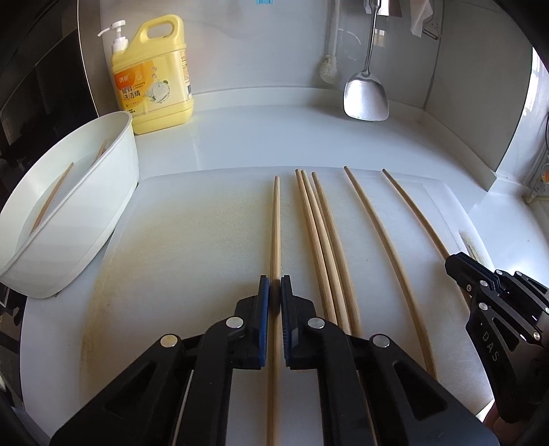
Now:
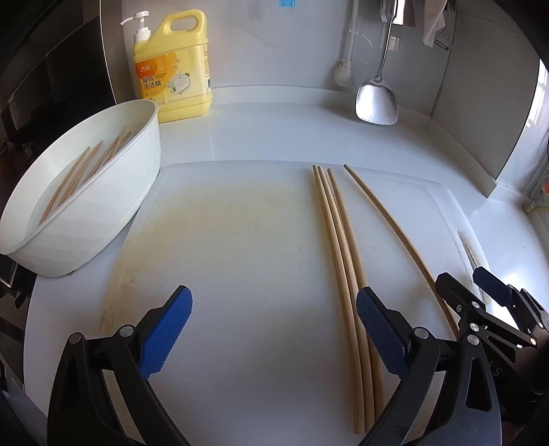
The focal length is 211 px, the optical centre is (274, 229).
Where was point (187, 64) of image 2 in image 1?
[165, 71]
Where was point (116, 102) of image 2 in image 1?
[98, 115]
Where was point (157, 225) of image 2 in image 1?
[132, 245]
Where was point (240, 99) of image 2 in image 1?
[223, 103]
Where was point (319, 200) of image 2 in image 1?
[303, 208]
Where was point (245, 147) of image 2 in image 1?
[225, 154]
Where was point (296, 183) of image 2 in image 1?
[277, 190]
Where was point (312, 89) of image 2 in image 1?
[298, 88]
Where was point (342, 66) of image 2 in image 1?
[327, 62]
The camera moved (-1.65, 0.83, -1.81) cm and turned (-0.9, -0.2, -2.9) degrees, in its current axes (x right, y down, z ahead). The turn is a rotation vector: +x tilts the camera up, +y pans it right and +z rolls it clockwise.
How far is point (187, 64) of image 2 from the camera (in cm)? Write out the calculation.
In image 1: (165, 71)
Lens distortion: too large to triangulate
Depth by eye ~ 25.0 cm
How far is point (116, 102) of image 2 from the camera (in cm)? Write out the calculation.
In image 1: (98, 115)
Lens distortion: too large to triangulate
Depth by eye ~ 27.7 cm
